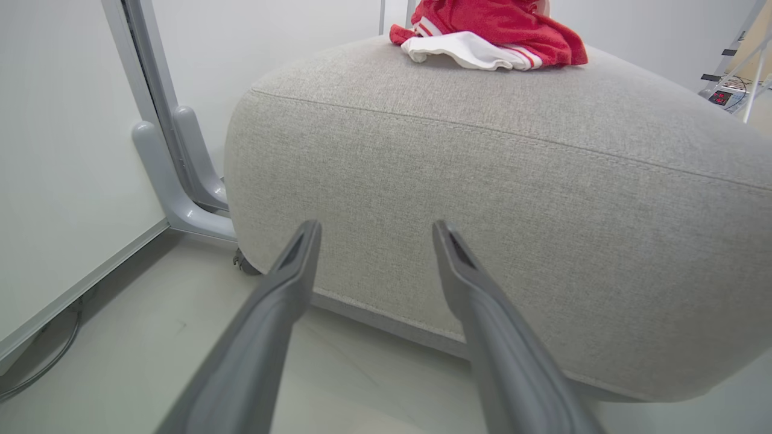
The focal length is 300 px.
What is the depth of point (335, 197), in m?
0.27
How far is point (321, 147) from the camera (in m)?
0.26
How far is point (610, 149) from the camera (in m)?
0.20
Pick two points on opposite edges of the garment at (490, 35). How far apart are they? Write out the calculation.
True size ≈ 20.1 cm
Opposite edges: (389, 35), (577, 35)
Apparent size = 577 − 389 = 188 px
